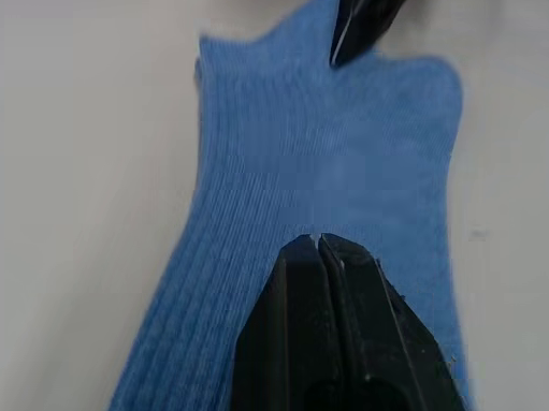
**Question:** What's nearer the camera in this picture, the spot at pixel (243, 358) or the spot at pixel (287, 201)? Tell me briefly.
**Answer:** Should be the spot at pixel (243, 358).

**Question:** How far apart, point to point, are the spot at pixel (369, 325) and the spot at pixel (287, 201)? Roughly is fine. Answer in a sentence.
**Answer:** I'd say 73 millimeters.

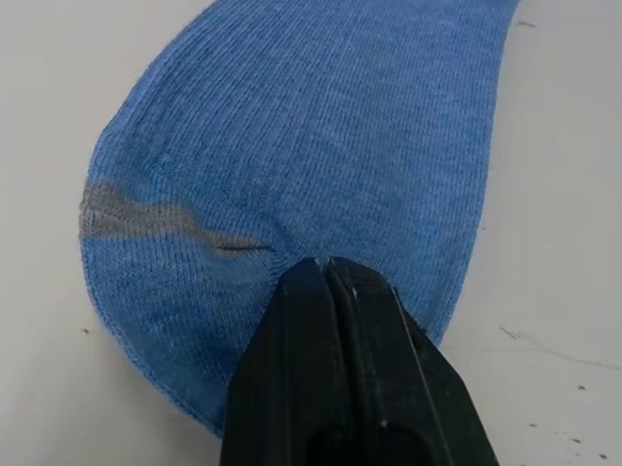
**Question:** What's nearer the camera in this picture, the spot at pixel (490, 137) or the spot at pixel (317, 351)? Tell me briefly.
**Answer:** Should be the spot at pixel (317, 351).

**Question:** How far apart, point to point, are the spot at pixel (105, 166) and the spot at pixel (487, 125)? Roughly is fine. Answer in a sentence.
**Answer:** I'd say 90 millimeters.

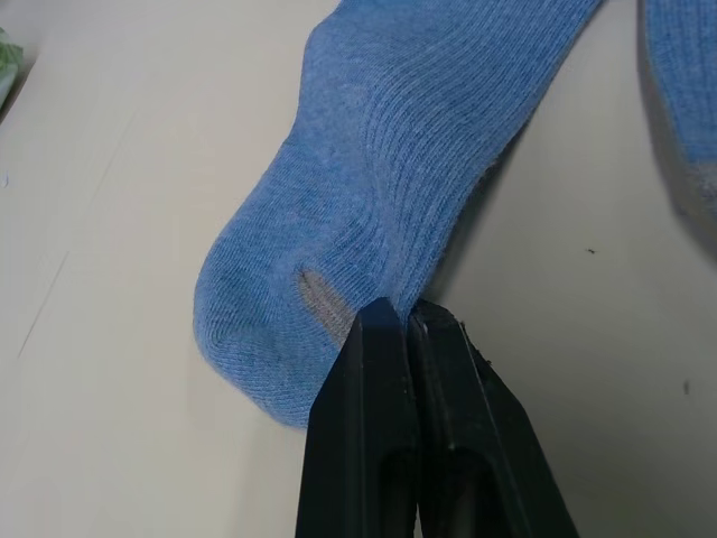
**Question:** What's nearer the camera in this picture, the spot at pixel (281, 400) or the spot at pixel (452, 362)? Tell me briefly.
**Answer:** Should be the spot at pixel (452, 362).

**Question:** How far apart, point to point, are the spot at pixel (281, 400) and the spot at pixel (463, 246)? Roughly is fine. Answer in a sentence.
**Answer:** I'd say 55 millimeters.

